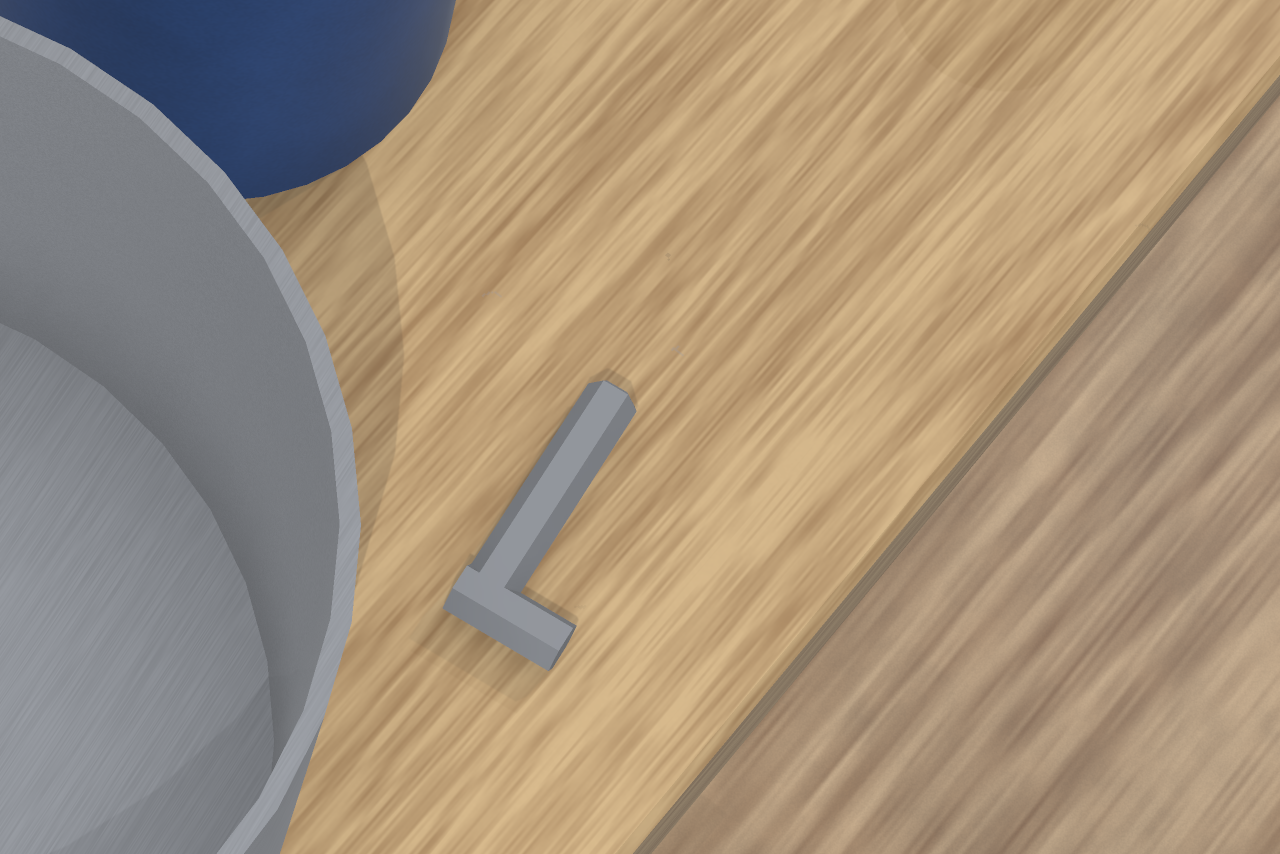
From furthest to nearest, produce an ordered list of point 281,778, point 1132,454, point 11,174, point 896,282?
point 1132,454 → point 896,282 → point 11,174 → point 281,778

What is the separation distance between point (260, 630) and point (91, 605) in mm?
27

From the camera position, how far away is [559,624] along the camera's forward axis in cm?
73.5

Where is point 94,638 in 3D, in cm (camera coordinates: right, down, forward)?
(-8.7, 3.4, 72.7)

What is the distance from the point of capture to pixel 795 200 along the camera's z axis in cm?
78.2

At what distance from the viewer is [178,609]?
0.731 metres

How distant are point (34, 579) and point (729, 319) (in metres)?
0.127

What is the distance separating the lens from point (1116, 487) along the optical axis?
5.865 ft

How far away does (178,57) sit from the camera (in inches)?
28.34

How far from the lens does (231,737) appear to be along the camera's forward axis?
0.724 meters

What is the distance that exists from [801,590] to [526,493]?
0.049 meters

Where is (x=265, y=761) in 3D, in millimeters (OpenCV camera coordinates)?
(-59, 53, 723)

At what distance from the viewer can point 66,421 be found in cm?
74.1

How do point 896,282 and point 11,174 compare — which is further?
point 896,282

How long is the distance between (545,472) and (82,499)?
0.247ft

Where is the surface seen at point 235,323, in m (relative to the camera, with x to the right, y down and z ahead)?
(-0.060, -0.015, 0.682)

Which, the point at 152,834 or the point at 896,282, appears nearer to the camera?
the point at 152,834

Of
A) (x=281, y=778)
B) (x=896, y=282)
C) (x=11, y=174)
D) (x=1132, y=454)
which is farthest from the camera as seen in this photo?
(x=1132, y=454)

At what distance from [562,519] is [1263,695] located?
105.0 centimetres

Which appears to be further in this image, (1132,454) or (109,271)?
(1132,454)

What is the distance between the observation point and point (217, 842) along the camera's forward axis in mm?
716

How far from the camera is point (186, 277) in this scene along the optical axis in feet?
2.263

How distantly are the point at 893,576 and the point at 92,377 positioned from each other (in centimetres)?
103.3
